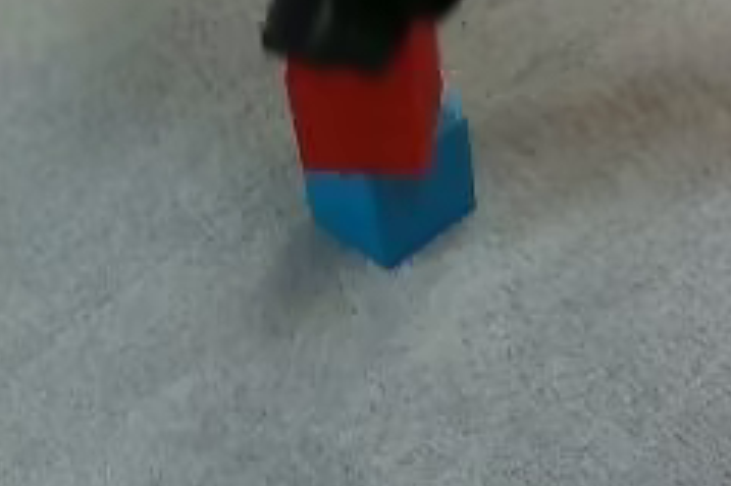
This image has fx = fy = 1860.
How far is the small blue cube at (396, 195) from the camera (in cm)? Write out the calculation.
Actual size: about 4.9 cm
Edge pixels: (332, 231), (468, 155)
Apparent size = sqrt((468 - 332)^2 + (231 - 155)^2) = 156 px
Depth = focal length * actual size / apparent size = 1860 * 4.9 / 156 = 58.4 cm
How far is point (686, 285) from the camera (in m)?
0.557
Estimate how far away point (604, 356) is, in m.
0.544
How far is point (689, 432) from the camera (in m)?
0.522
